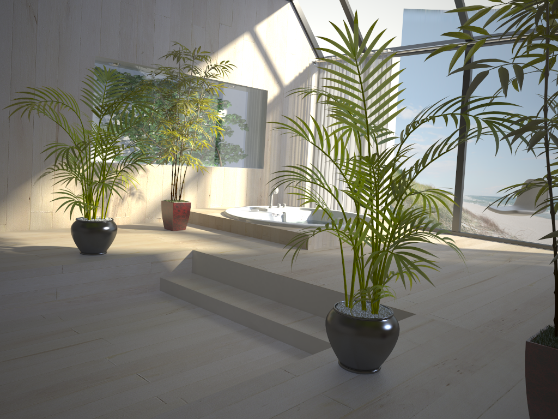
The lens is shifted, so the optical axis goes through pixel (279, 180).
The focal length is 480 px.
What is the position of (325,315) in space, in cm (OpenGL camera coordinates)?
(26, -77, -274)

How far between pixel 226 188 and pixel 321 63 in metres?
2.22

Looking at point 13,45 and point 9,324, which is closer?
point 9,324

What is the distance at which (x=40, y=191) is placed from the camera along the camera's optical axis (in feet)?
13.5

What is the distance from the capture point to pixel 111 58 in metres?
4.49

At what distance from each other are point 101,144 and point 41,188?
1.37 metres

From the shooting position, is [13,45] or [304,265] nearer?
[304,265]

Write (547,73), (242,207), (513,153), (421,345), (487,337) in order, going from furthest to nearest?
1. (513,153)
2. (242,207)
3. (487,337)
4. (421,345)
5. (547,73)

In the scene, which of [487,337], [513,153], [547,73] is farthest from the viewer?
[513,153]

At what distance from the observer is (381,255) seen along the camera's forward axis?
149cm

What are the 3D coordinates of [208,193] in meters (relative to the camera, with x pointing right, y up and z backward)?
(-0.79, -0.14, -5.43)

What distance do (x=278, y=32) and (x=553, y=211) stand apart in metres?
5.17

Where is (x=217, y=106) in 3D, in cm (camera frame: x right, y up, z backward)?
(-70, 84, -548)

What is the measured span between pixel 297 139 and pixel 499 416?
17.0 ft

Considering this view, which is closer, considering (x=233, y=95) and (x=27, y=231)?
(x=27, y=231)

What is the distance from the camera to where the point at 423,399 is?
1497 mm

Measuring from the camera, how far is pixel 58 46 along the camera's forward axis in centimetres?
414

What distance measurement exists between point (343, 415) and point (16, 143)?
3.62 metres

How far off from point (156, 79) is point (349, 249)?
2.58 m

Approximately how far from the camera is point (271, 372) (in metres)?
1.63

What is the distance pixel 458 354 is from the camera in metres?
1.88

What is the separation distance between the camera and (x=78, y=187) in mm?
4353

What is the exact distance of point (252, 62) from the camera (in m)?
5.75
